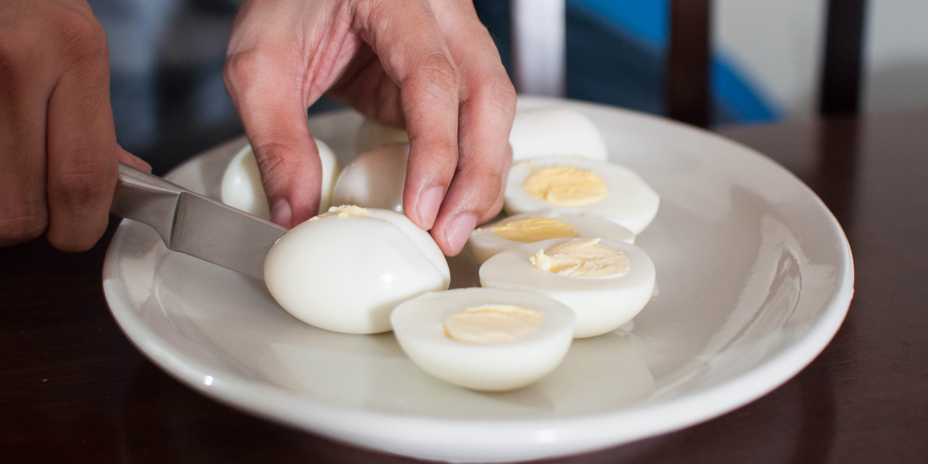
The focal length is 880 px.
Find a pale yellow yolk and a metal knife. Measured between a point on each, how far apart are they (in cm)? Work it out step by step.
Pale yellow yolk: at (582, 259), depth ≈ 25.5 cm
Metal knife: at (195, 223), depth ≈ 26.4 cm
Offset across the image ≈ 11.5 cm
Depth offset = 26.4 - 25.5 = 0.9 cm
Total distance = √(offset across the image² + depth offset²) = √(11.5² + 0.9²) = 11.5 cm
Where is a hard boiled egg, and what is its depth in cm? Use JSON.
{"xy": [353, 269], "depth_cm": 24.0}
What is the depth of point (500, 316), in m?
0.225
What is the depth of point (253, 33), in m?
0.317
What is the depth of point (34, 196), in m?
0.239
